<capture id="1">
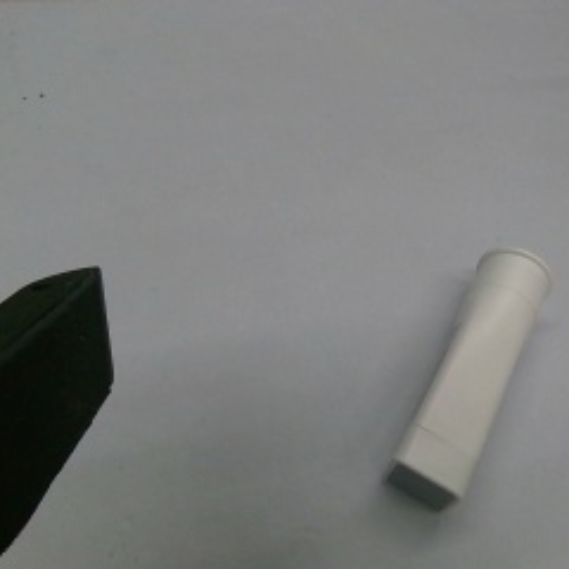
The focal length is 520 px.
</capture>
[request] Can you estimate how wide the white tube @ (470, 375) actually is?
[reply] 0.019m
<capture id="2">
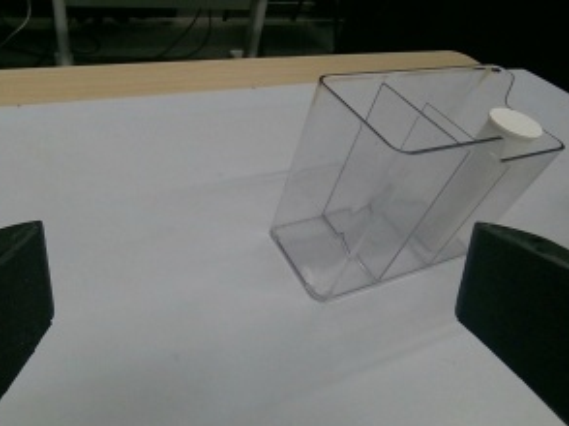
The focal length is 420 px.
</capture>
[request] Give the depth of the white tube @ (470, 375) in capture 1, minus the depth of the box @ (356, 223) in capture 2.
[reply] -0.037m
